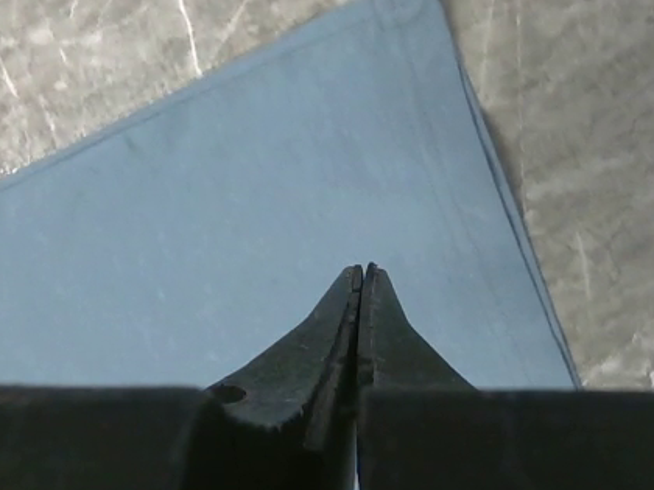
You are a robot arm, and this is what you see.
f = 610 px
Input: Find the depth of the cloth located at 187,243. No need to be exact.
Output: I'd say 0.26 m.
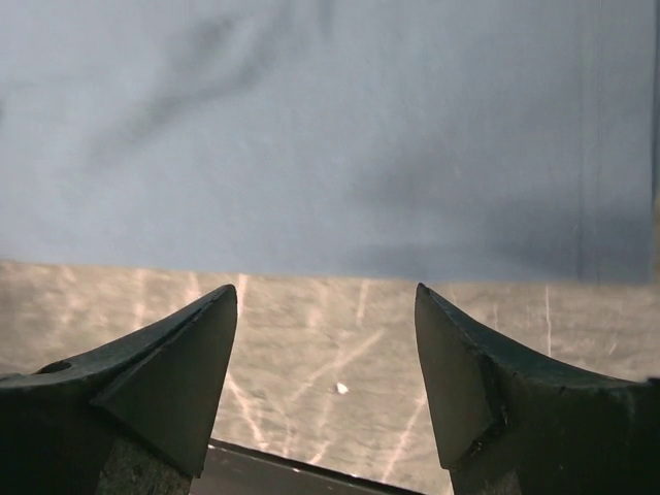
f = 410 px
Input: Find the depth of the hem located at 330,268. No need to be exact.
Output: I'd say 0.22 m.
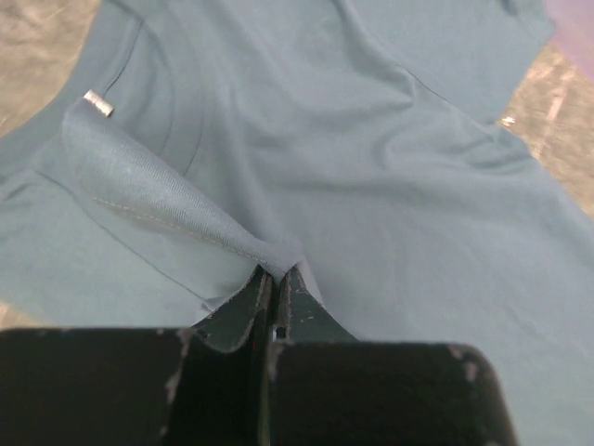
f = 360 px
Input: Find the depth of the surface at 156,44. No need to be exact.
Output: I'd say 0.27 m.
